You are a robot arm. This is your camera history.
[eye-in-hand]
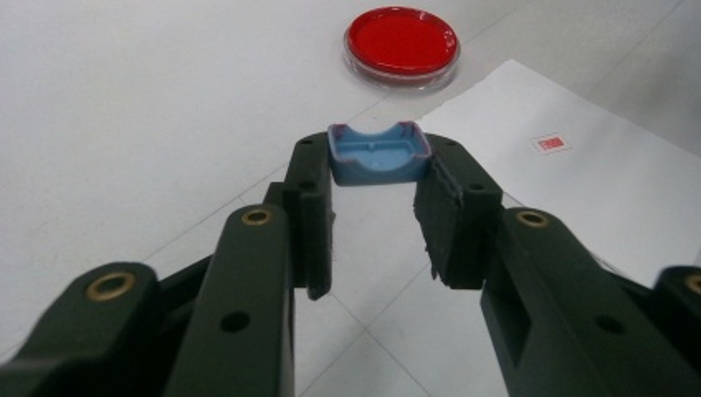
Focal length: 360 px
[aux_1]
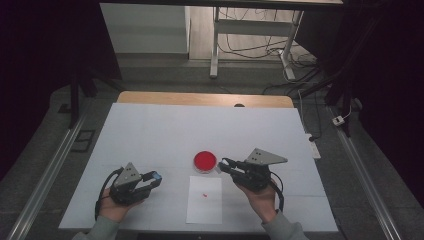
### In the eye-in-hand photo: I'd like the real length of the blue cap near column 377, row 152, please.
About 0.9 inches, I think.

